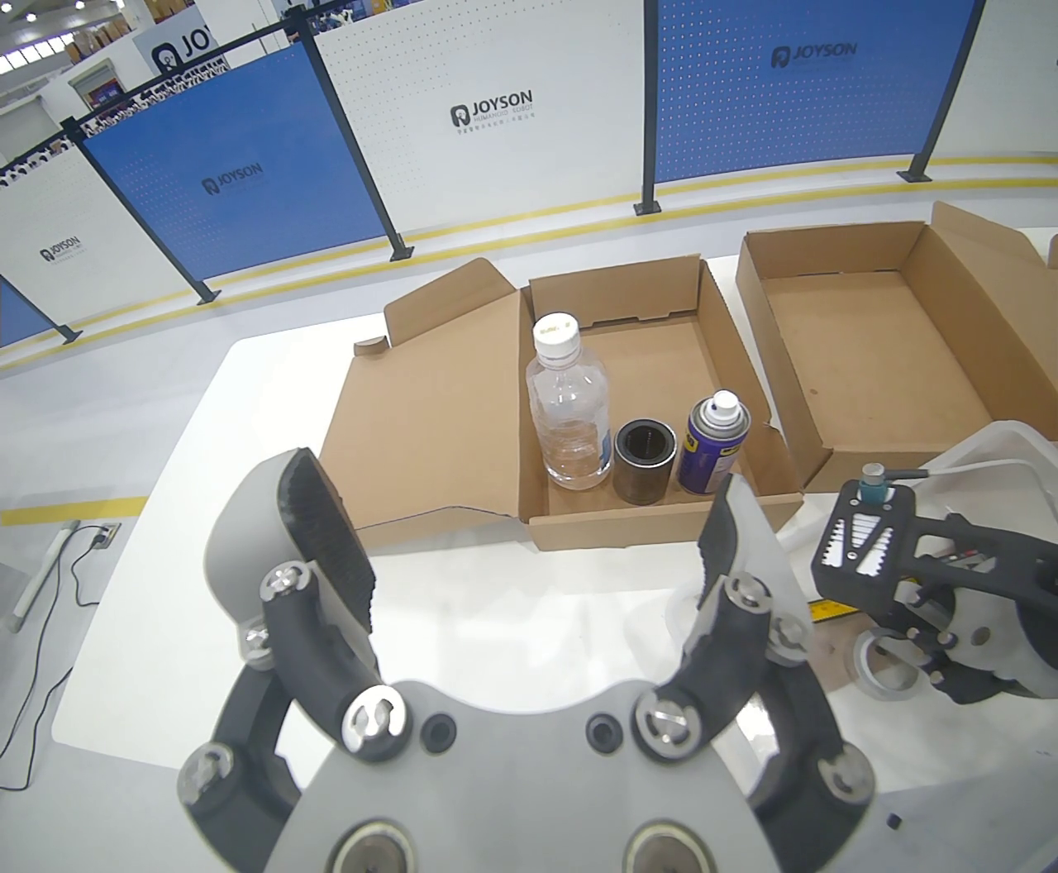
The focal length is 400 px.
Prompt: Tell me if the spray can would slide into a 30 millimetres opening without touching the sides. Yes or no?
Response: No

Prompt: How far is the spray can @ (713, 442) located from the black cylinder @ (645, 459) (mm)?
Response: 52 millimetres

